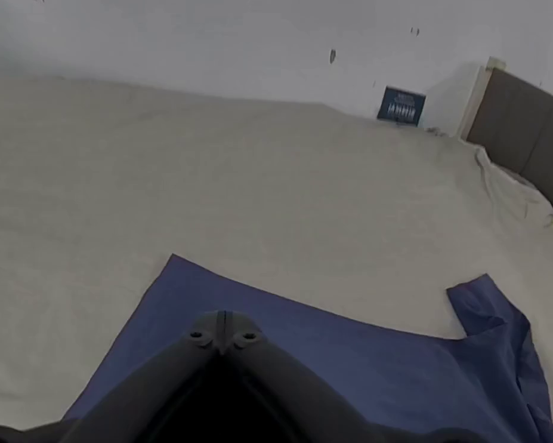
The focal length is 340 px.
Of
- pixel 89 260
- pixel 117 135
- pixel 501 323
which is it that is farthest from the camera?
pixel 117 135

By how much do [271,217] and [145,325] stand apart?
0.260 meters

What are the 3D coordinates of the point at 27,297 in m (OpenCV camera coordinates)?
(-0.265, 0.095, 0.297)

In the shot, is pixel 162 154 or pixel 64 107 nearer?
pixel 162 154

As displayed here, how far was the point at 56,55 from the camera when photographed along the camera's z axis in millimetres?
837

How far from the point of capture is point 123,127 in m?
0.642

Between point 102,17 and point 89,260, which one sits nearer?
point 89,260

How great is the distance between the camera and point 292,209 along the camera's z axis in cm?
55.4

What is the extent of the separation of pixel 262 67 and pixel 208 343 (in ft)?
3.359

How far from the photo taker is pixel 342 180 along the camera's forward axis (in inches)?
26.42

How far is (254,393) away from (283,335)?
296mm

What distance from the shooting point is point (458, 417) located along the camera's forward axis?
0.323m

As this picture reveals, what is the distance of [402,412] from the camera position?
32.1 cm

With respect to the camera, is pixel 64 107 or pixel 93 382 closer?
pixel 93 382

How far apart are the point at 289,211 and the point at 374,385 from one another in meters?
0.297

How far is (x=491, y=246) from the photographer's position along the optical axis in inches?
23.49

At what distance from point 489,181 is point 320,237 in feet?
2.058

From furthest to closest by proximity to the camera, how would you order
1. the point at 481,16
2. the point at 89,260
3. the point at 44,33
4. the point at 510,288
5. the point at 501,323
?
1. the point at 481,16
2. the point at 44,33
3. the point at 510,288
4. the point at 501,323
5. the point at 89,260

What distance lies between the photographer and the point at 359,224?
1.858 feet

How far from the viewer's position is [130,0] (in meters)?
0.784

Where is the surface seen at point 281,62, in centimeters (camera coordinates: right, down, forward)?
(2.5, -49.1, 97.9)

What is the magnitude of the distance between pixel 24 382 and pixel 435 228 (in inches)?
25.89

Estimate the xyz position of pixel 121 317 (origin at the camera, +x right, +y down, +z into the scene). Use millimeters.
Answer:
(-158, 107, 325)
